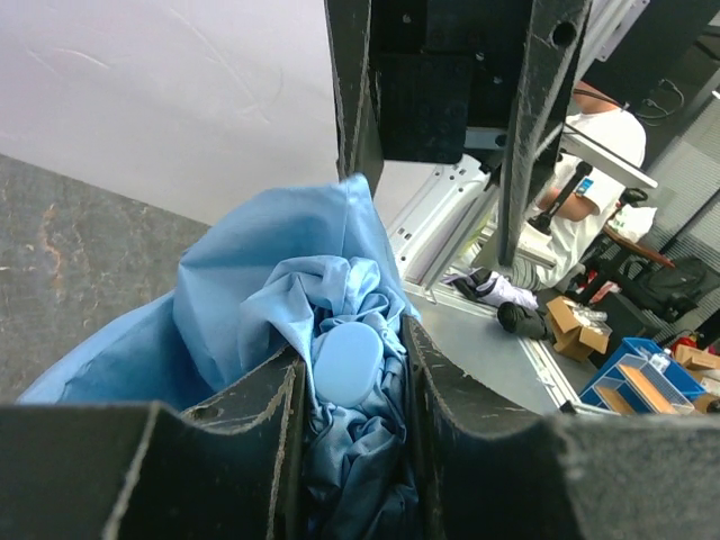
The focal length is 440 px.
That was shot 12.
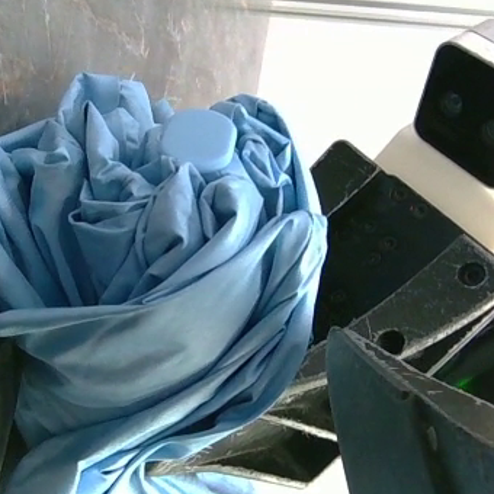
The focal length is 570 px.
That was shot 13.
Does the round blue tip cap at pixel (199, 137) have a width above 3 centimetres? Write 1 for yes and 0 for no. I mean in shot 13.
0
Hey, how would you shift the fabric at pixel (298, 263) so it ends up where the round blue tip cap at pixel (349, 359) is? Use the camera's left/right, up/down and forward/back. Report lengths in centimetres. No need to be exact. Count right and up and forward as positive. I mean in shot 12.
(2, -2, -4)
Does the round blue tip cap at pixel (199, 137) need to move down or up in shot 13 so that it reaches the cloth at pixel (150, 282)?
down
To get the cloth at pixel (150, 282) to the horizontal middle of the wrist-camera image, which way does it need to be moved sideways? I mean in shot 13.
right
